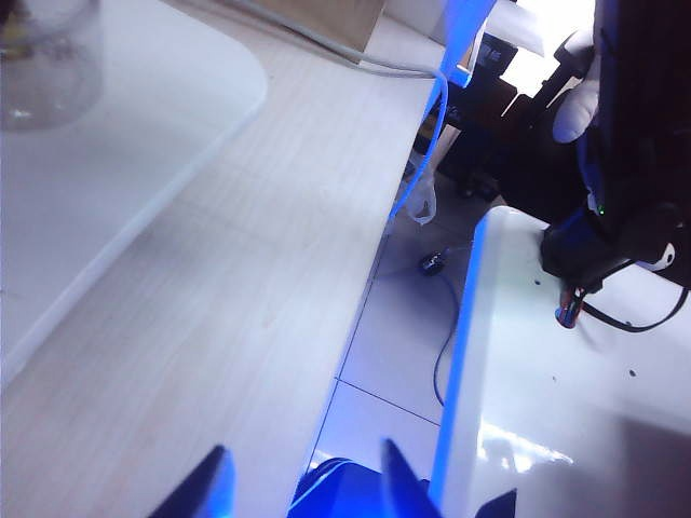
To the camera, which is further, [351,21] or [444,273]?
[444,273]

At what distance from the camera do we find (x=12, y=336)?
22.1 cm

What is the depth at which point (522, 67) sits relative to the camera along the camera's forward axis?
1418 mm

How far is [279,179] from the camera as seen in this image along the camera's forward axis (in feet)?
1.317

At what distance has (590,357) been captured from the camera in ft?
1.358

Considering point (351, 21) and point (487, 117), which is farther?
point (487, 117)

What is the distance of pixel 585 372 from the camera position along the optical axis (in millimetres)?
404

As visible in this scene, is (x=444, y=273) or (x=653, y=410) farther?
(x=444, y=273)

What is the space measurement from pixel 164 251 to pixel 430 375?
1.002 meters

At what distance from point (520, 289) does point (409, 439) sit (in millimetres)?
803

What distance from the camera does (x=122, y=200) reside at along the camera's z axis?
27.6cm

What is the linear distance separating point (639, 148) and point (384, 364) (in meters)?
0.961

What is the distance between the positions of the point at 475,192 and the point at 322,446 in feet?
3.171

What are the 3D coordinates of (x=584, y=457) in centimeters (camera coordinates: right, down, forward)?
(16.9, 14.4, 36.1)

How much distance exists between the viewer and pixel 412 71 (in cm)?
54.4

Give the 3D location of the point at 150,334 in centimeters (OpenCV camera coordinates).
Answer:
(-12.4, 4.5, 30.0)

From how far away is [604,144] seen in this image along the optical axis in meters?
0.319

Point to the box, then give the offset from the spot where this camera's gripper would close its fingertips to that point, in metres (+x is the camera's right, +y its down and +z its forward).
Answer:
[46, 59], offset (-0.184, -0.164, 0.213)
